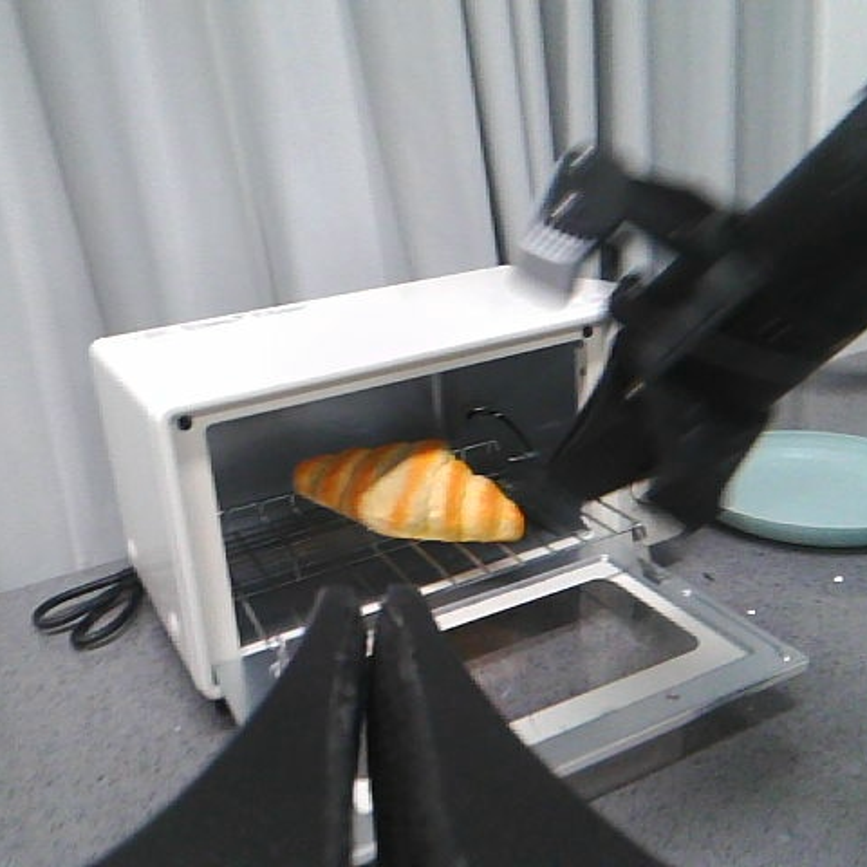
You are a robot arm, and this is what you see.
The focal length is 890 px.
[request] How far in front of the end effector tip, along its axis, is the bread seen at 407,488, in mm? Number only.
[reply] 392
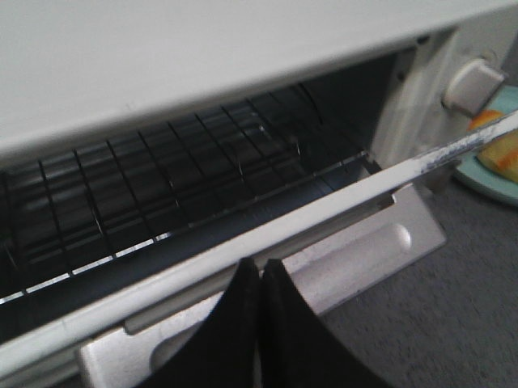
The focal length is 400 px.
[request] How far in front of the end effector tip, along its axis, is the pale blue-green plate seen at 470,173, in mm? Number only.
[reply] 253
